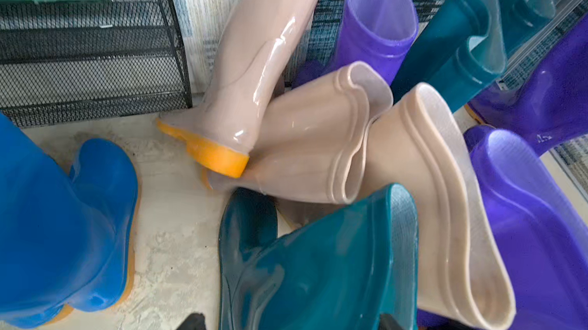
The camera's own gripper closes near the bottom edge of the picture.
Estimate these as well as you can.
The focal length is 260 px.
[request] Quick one: lateral offset from the jaws to the beige boot at (306, 164)?
[reply] Right: 1.3 centimeters
[request] the depth at the beige boot at (306, 164)?
[reply] Around 25.5 centimeters
